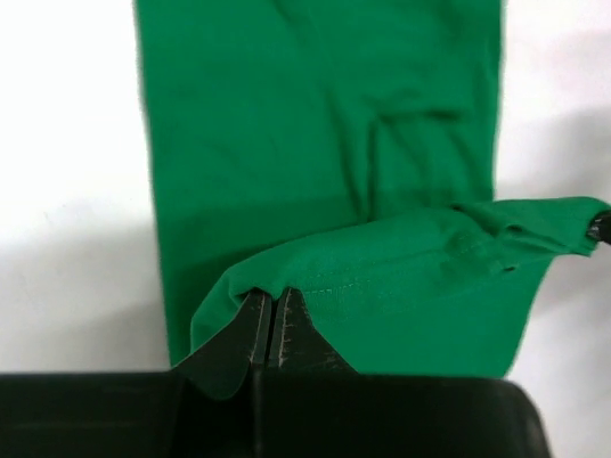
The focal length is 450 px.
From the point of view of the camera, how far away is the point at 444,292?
9.96 inches

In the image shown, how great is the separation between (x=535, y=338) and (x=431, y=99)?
211 mm

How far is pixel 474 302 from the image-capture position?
11.71 inches

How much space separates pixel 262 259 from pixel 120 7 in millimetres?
126

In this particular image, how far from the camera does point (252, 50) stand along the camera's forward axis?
0.222 m

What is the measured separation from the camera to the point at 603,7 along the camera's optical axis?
0.326 metres

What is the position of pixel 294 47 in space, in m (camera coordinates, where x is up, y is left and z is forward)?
(0.093, 0.006, 0.232)

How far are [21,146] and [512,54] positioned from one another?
0.943ft

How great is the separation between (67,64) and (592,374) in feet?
1.505

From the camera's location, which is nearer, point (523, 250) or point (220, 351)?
point (220, 351)

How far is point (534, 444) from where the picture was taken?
0.100 ft

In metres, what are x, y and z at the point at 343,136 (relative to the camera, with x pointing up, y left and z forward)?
(0.052, -0.021, 0.253)

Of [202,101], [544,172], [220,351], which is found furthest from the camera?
[544,172]

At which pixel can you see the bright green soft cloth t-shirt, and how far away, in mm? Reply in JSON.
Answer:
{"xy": [326, 141], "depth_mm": 249}

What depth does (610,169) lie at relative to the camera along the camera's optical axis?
361mm

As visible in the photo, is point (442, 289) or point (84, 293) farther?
point (442, 289)

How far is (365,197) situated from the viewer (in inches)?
10.33

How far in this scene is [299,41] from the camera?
0.762ft
